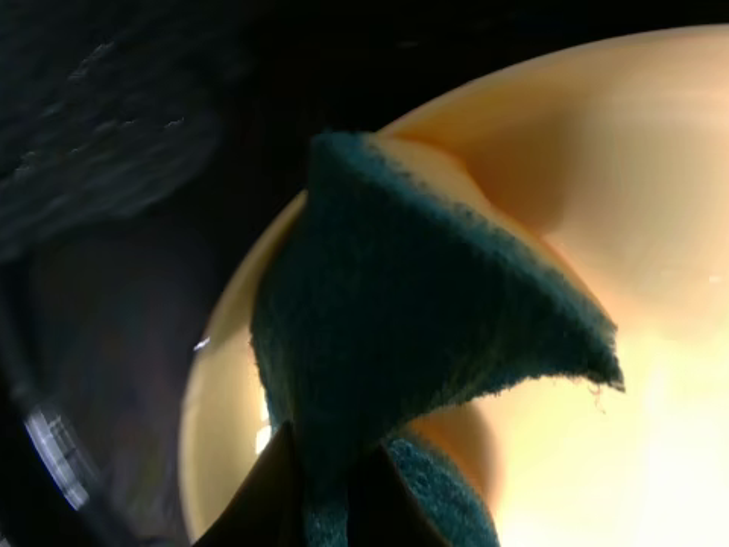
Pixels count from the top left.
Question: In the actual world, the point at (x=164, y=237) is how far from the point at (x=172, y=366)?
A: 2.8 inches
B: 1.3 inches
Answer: B

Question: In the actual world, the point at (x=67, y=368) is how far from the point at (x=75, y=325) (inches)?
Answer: 0.5 inches

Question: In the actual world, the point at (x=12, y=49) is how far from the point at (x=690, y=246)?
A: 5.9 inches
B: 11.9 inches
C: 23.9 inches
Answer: A

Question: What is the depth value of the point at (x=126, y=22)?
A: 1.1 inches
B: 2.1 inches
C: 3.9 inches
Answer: C

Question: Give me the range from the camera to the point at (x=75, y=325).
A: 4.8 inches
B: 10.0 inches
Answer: A

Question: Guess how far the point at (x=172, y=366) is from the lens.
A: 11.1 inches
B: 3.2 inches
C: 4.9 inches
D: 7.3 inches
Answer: C

